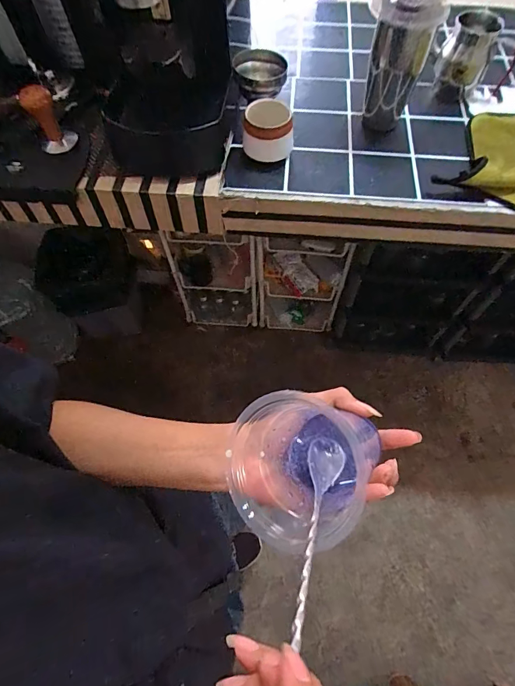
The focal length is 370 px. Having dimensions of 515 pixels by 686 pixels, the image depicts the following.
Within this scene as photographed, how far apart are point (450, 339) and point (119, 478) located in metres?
1.307

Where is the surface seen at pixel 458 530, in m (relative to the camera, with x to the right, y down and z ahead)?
(0.646, 0.599, 1.201)

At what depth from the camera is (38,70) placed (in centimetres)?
60.0

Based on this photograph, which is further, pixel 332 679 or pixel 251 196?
pixel 332 679

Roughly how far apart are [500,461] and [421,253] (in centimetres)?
79.2

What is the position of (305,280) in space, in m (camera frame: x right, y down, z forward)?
(0.164, -0.213, 1.269)

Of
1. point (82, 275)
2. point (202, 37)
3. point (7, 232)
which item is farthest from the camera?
point (82, 275)

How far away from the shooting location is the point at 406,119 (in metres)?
0.605

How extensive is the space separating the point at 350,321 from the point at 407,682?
3.464ft

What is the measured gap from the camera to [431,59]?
2.037 feet

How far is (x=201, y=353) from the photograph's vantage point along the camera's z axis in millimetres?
1567

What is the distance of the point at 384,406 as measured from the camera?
4.657ft

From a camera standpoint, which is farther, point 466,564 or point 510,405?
point 510,405

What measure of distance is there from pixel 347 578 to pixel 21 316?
135.2 centimetres

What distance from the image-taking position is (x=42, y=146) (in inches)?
22.68

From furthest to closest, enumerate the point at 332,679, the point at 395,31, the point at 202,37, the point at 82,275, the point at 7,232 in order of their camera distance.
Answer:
1. the point at 82,275
2. the point at 7,232
3. the point at 332,679
4. the point at 202,37
5. the point at 395,31

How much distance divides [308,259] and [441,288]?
16.84 inches

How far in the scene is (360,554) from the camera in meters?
1.190

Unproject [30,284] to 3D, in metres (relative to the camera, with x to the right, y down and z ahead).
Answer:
(-0.761, -0.198, 1.268)

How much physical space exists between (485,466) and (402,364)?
0.436 m

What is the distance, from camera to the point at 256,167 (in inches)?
22.33

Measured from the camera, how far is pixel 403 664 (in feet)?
3.464

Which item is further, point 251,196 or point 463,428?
point 463,428
